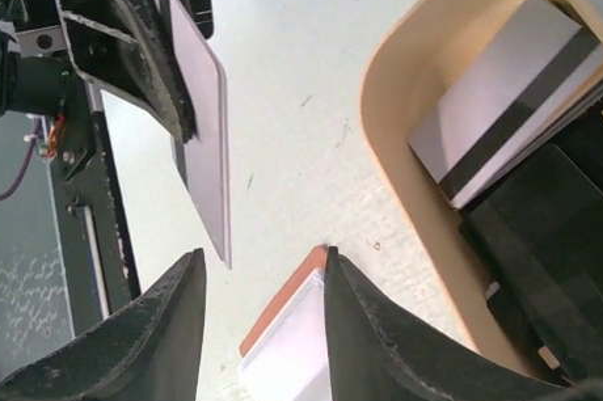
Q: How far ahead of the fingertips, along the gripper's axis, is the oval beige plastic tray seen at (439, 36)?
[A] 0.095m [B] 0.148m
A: [B]
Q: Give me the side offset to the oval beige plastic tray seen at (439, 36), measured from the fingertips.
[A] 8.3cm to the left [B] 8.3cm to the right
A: [B]
